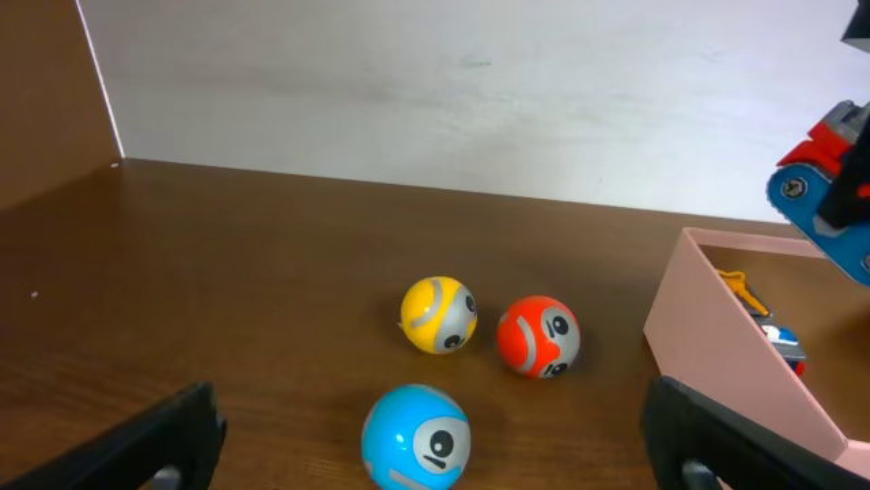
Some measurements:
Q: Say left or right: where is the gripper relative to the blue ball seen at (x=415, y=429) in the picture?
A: right
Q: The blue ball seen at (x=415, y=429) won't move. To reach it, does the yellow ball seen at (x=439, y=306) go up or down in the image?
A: down
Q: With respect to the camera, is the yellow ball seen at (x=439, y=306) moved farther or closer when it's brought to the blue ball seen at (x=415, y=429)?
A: closer
